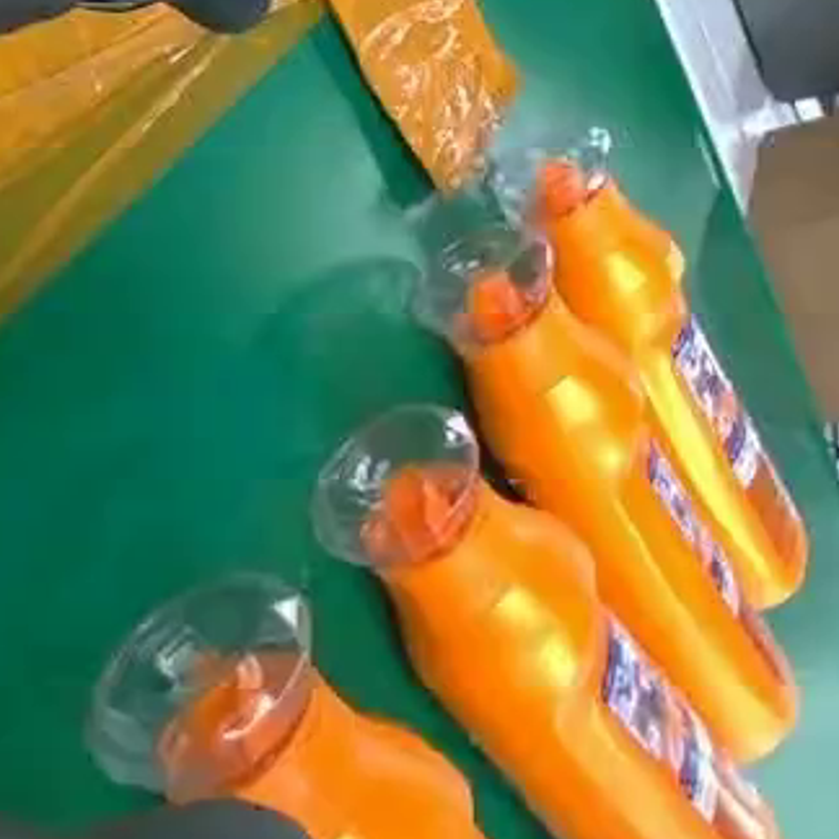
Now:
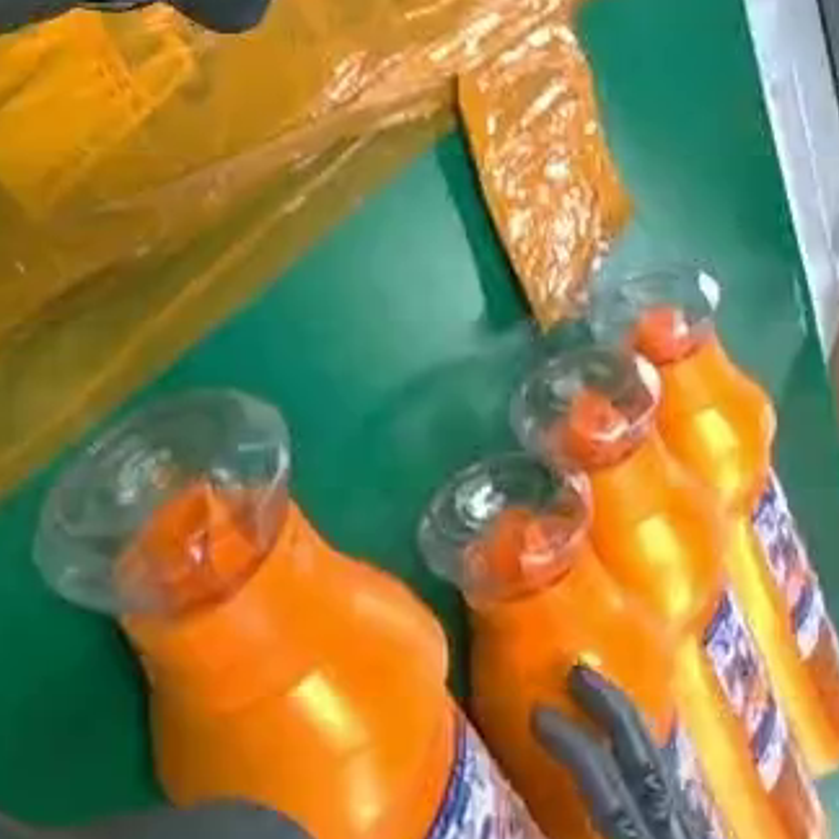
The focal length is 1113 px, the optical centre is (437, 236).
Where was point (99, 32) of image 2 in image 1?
out of view
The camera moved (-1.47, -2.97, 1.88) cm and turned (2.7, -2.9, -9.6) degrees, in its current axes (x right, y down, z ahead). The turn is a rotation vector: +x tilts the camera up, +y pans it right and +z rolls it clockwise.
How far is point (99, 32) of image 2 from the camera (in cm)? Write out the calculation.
Match in image 1: out of view, so can't triangulate
Depth ~ 27.3 cm
